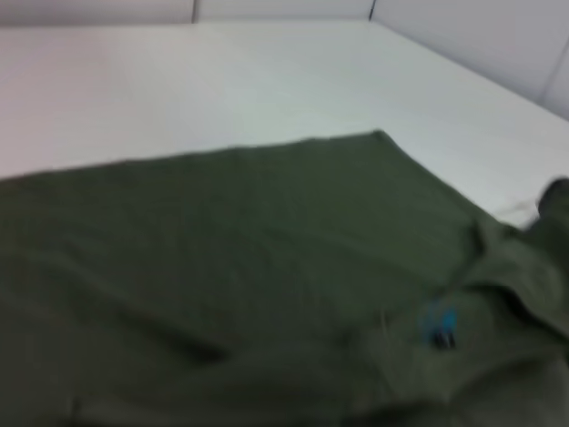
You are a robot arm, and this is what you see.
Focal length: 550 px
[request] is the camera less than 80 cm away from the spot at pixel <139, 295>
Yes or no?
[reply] Yes.
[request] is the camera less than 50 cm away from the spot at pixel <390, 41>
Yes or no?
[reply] No.
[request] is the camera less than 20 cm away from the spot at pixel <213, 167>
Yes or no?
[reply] No.
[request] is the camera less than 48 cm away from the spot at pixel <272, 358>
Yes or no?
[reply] Yes.
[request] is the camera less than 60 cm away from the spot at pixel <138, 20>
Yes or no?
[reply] No.
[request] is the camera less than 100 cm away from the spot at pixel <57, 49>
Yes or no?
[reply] Yes.
